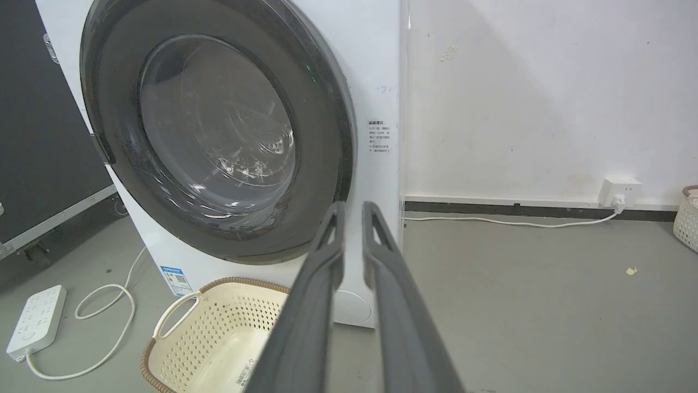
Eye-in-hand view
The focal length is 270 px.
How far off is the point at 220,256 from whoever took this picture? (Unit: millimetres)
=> 529 mm
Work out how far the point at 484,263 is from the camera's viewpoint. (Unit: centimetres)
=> 78.4 cm
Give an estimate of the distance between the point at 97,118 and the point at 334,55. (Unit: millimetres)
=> 443 mm
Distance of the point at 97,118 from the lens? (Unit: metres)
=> 0.456 m
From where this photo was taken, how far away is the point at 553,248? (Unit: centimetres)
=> 80.6 cm
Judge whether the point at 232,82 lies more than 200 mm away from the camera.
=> Yep
